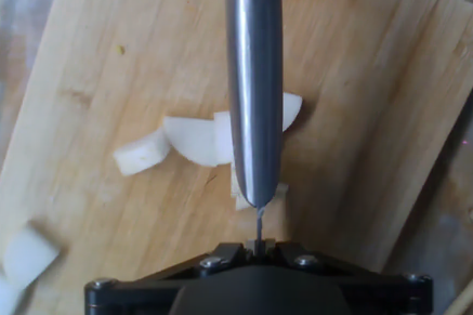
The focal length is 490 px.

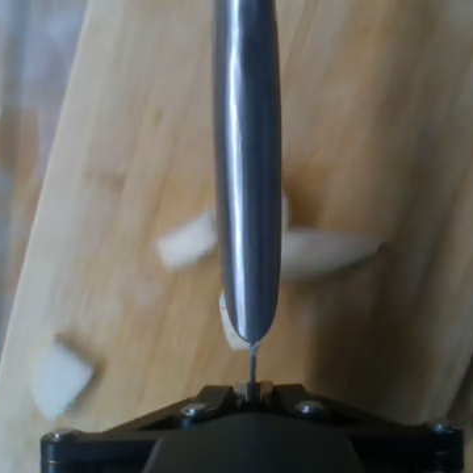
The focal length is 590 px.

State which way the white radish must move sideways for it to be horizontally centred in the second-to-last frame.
Right

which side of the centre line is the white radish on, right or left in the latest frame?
Left

